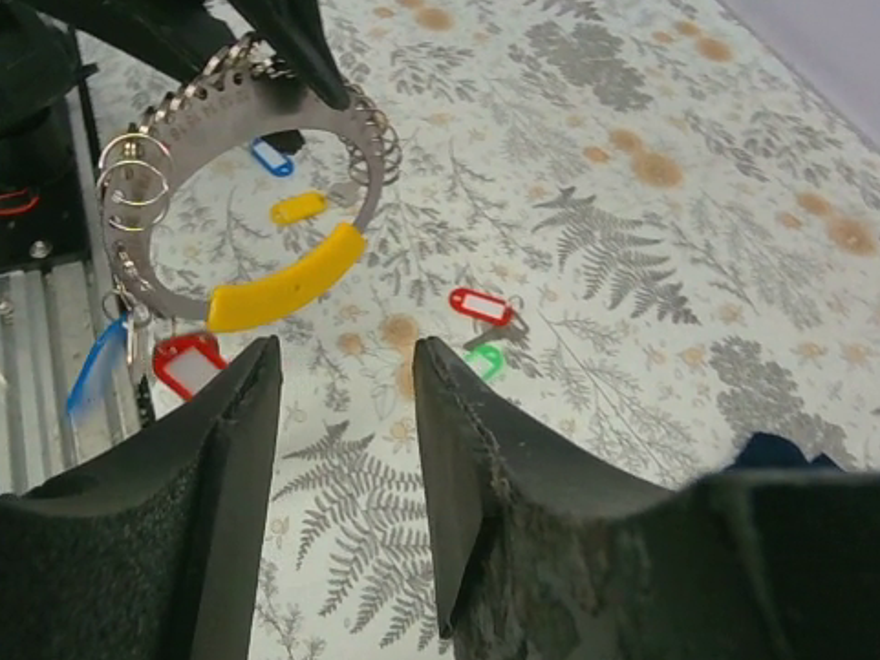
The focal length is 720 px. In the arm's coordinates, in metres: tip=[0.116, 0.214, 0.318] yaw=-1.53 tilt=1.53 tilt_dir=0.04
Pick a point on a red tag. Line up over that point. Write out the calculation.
Red tag: pixel (469, 302)
Going straight down, the gripper lands at: (321, 637)
Error right in the picture ≈ 0.104 m
Error up in the picture ≈ 0.227 m
Picture right, in the arm's axes = (cos(yaw), sin(yaw)) = (cos(-1.53), sin(-1.53)) = (0.041, -0.999)
Picture up, in the arm's axes = (-sin(yaw), cos(yaw)) = (0.999, 0.041)
Move = error right * picture right + error up * picture up = 0.104 * (0.041, -0.999) + 0.227 * (0.999, 0.041) = (0.231, -0.095) m
New position = tip + move = (0.116, 0.214) + (0.231, -0.095) = (0.347, 0.119) m
Distance to move = sqrt(0.231^2 + (-0.095)^2) = 0.250 m
Lined up before the move (within 0.02 m)? 0.250 >= 0.02, so no
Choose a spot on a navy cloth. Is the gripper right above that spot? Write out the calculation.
Navy cloth: pixel (767, 452)
Going straight down, the gripper lands at: (321, 637)
Error right in the picture ≈ 0.290 m
Error up in the picture ≈ 0.108 m
Picture right, in the arm's axes = (cos(yaw), sin(yaw)) = (cos(-1.53), sin(-1.53)) = (0.041, -0.999)
Picture up, in the arm's axes = (-sin(yaw), cos(yaw)) = (0.999, 0.041)
Move = error right * picture right + error up * picture up = 0.290 * (0.041, -0.999) + 0.108 * (0.999, 0.041) = (0.120, -0.285) m
New position = tip + move = (0.116, 0.214) + (0.120, -0.285) = (0.236, -0.071) m
Distance to move = sqrt(0.120^2 + (-0.285)^2) = 0.309 m
Lined up (within 0.02 m)? 0.309 >= 0.02, so no
